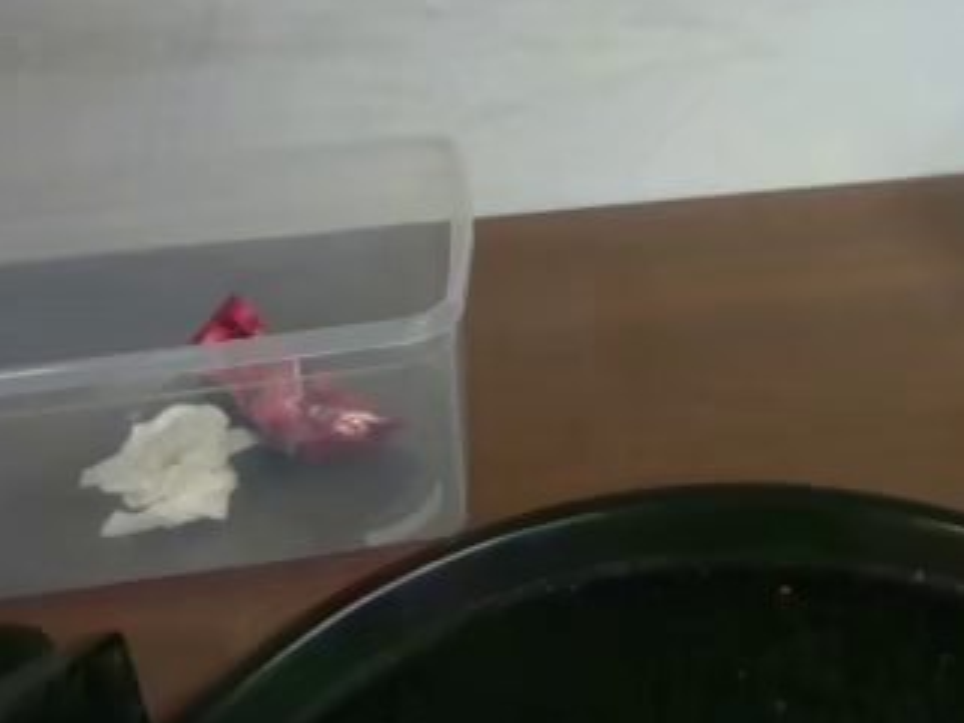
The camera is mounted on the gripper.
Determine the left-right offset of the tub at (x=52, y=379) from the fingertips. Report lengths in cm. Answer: left 16.7
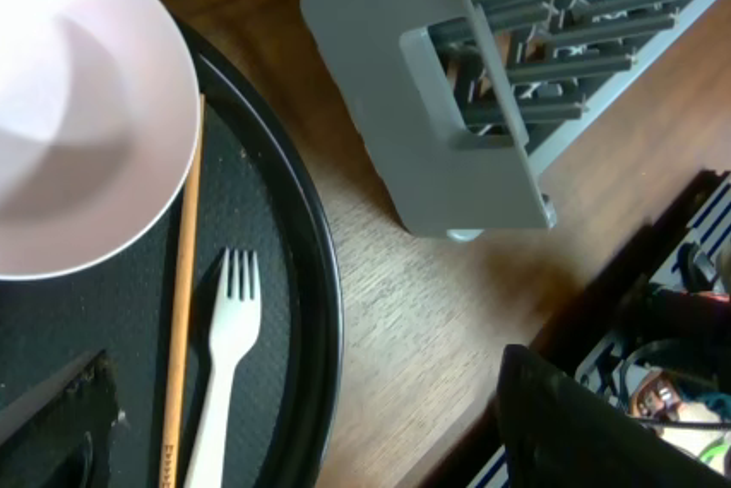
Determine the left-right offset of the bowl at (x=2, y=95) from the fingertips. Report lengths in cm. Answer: left 12.4
